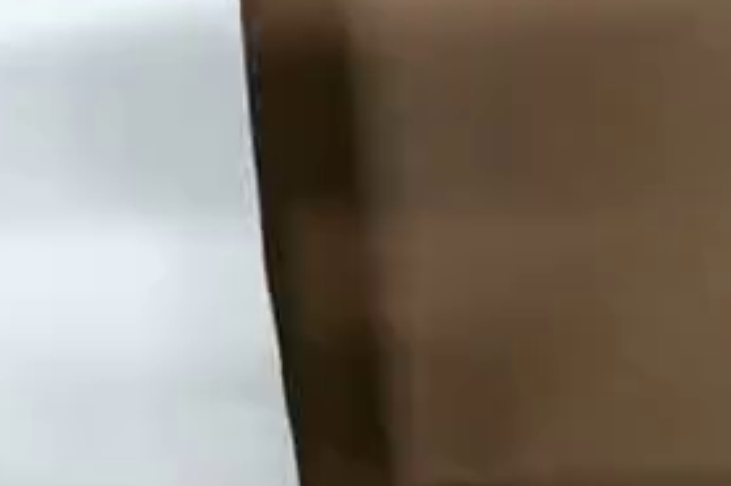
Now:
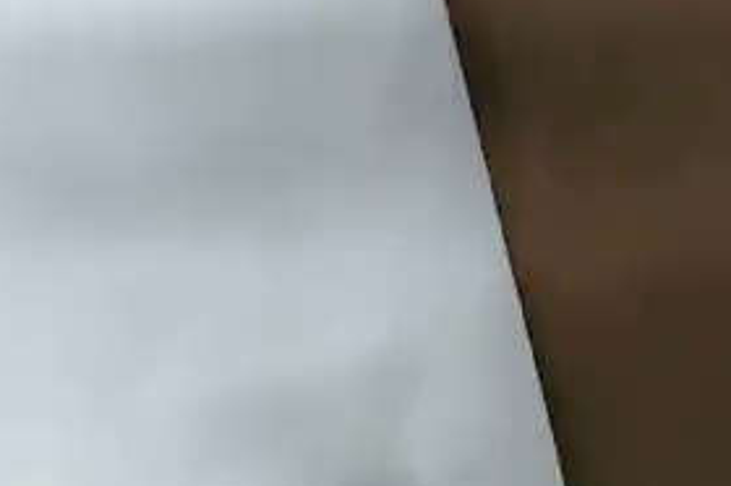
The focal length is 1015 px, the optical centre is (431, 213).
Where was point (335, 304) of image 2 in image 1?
out of view
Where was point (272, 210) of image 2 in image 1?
out of view
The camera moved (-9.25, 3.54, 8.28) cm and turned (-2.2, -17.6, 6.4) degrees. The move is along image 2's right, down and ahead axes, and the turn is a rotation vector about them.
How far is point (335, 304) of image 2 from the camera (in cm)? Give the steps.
Match in image 1: out of view, so can't triangulate
Depth by eye ≈ 15.4 cm
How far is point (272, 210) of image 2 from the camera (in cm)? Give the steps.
Match in image 1: out of view, so can't triangulate
Depth by eye ≈ 15.0 cm
